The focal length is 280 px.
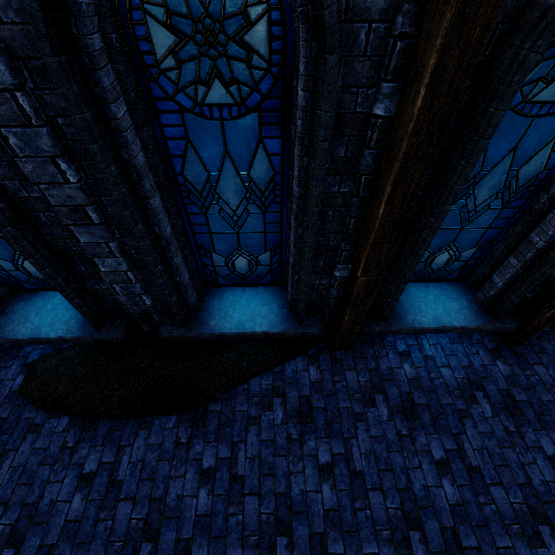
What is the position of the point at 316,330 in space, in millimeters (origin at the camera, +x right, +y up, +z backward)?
(576, -796, -4141)

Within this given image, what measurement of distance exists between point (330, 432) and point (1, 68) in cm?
479

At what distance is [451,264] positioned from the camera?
167 inches

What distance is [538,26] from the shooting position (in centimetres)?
169

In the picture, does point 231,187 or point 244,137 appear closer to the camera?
point 244,137

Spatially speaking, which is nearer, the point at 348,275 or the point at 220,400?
the point at 348,275

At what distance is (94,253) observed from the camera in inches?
126

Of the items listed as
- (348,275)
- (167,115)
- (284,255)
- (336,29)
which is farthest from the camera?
(284,255)

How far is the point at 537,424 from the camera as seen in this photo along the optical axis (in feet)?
12.7

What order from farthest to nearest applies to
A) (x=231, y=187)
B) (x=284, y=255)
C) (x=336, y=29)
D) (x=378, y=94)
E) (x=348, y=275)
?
(x=284, y=255)
(x=348, y=275)
(x=231, y=187)
(x=378, y=94)
(x=336, y=29)

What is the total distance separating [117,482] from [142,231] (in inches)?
124

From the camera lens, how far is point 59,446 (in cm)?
369

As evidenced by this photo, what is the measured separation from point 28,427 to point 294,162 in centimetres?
496

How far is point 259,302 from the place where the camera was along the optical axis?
4.38 meters

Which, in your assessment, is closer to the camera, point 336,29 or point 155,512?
point 336,29

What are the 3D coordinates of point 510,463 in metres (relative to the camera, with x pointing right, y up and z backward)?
(3.00, -2.40, -3.58)

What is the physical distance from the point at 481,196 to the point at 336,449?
12.1 ft

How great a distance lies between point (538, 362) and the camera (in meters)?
4.45

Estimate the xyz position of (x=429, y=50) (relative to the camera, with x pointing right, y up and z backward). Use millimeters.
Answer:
(909, 1355, -1658)

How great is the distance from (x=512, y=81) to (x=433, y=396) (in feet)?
12.7

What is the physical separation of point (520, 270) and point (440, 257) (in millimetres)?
935

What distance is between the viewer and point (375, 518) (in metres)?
3.23

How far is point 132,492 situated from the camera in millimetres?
3375
